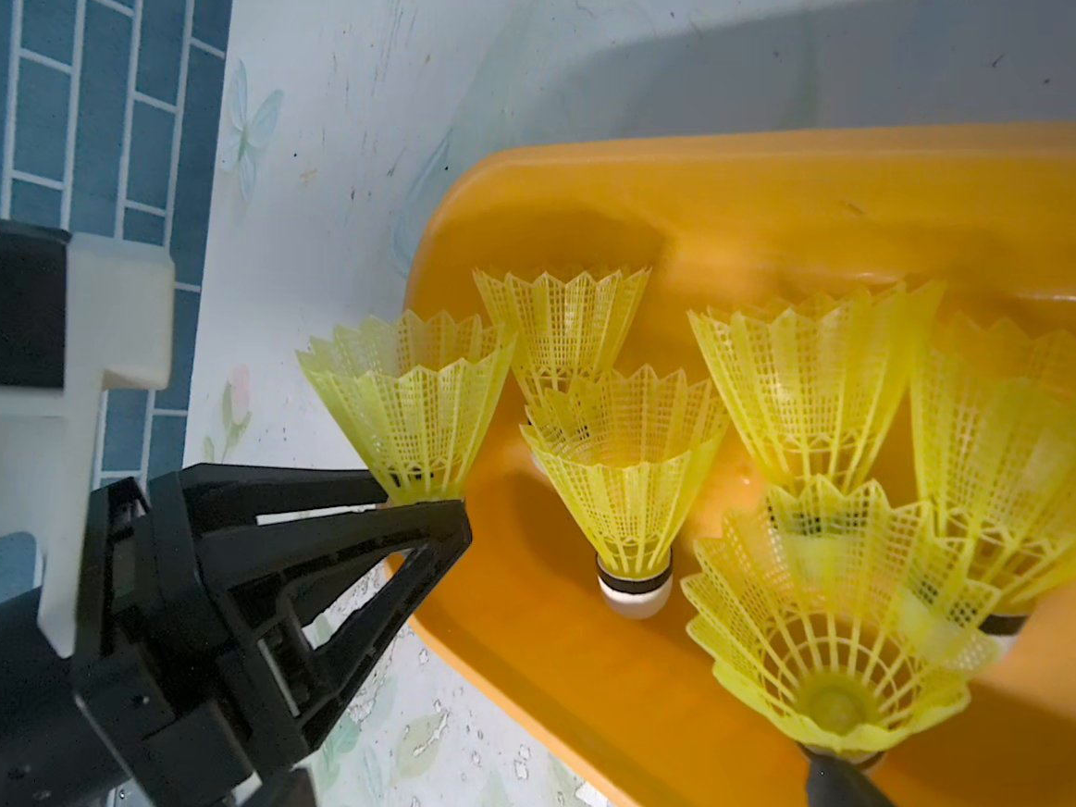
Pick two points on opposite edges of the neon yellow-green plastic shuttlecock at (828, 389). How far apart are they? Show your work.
Real size ≈ 4.8 cm
Endpoints: (815, 297), (842, 488)
Size in the image = √((842 − 815)² + (488 − 297)²) = 193 px
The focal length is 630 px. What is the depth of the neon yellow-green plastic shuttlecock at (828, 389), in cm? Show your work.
Depth = focal length × real size ÷ size in the image = 630 × 4.8 ÷ 193 = 15.7 cm
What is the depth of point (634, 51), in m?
0.259
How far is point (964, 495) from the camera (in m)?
0.139
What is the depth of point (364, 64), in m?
0.399
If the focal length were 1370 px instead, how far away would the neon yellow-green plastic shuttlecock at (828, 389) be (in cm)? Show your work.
Depth = focal length × real size ÷ size in the image = 1370 × 4.8 ÷ 193 = 34.1 cm
